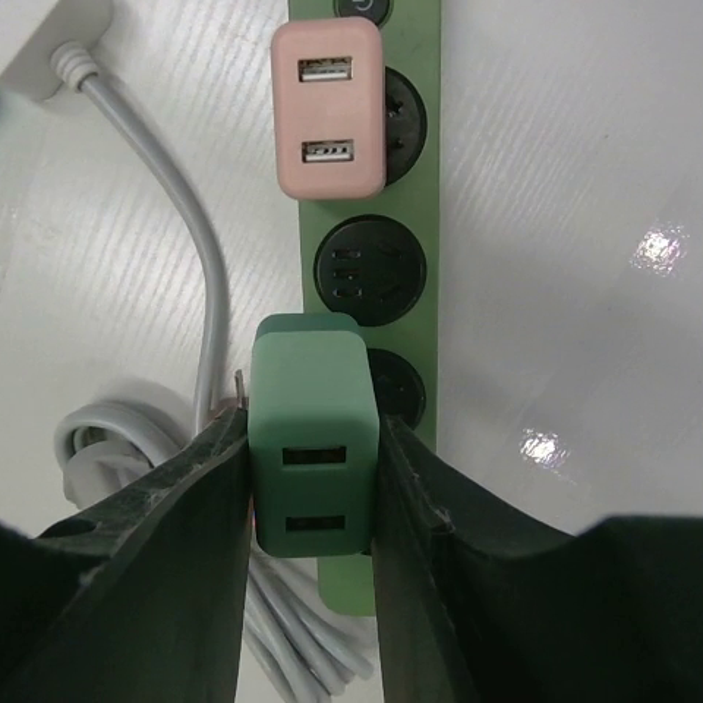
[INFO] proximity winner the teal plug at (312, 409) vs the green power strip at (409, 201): the teal plug
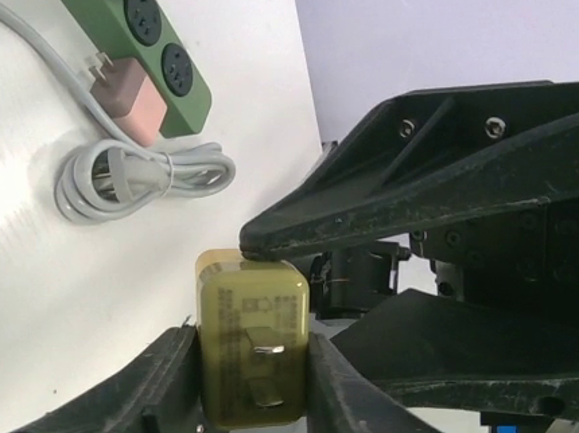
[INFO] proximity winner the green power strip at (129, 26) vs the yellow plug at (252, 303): the yellow plug
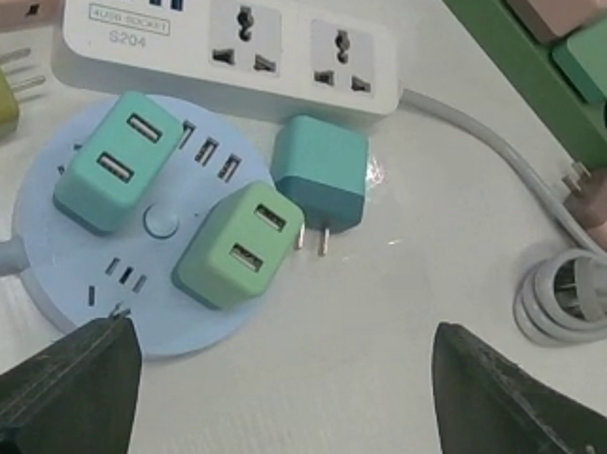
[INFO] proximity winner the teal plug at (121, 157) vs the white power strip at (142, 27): the teal plug
